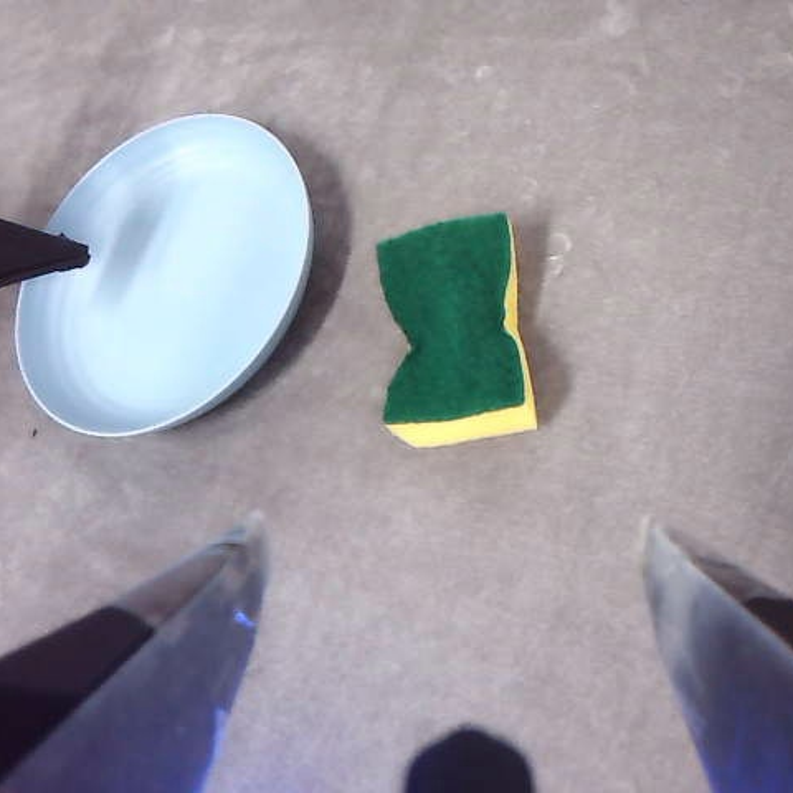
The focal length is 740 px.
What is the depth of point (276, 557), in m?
0.37
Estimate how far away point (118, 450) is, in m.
0.43
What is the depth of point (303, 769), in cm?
33.0
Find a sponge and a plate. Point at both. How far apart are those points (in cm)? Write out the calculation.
Sponge: pixel (461, 387), depth ≈ 32.6 cm
Plate: pixel (192, 218), depth ≈ 45.3 cm
Difference across the image ≈ 19.3 cm
Depth difference = 45.3 − 32.6 = 12.7 cm
Straight-line distance = √(difference across the image² + depth difference²) = √(19.3² + 12.7²) = 23.1 cm
